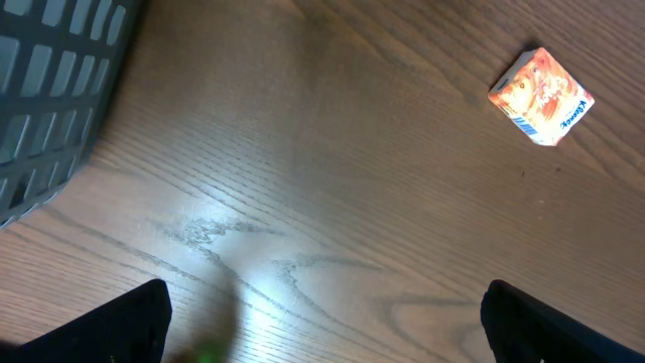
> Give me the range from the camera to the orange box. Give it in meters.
0.278 m from the camera.
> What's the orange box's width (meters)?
My estimate is 0.074 m.
